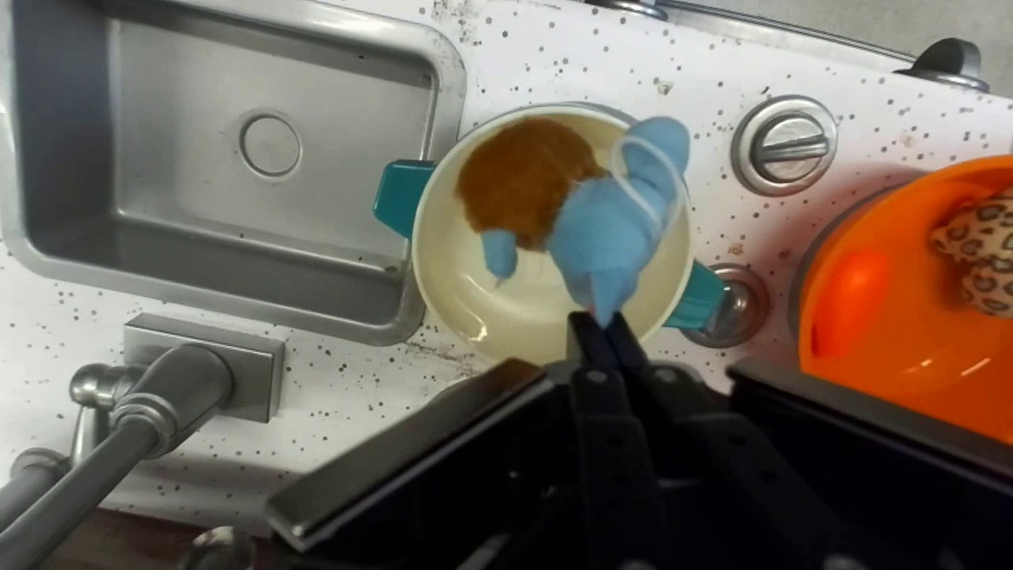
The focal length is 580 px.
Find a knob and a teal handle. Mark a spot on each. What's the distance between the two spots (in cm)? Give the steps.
Knob: at (786, 133), depth: about 30.0 cm
Teal handle: at (406, 172), depth: about 25.7 cm
Gap across the image: about 19.1 cm
Depth gap = 30.0 - 25.7 = 4.3 cm
Total distance = sqrt(gap across the image^2 + depth gap^2) = sqrt(19.1^2 + 4.3^2) = 19.6 cm
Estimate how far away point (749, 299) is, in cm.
33.2
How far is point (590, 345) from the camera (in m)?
0.146
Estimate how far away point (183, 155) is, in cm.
39.4
